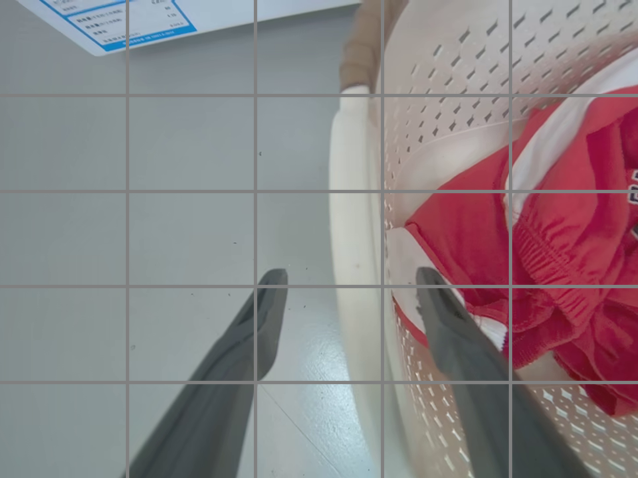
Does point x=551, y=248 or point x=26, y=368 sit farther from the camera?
point x=26, y=368
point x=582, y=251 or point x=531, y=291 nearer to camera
point x=582, y=251
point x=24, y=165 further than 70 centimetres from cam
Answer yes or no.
no
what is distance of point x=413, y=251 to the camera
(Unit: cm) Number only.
17.7
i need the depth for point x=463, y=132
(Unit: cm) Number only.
20.4
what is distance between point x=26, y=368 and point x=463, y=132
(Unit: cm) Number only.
39.0
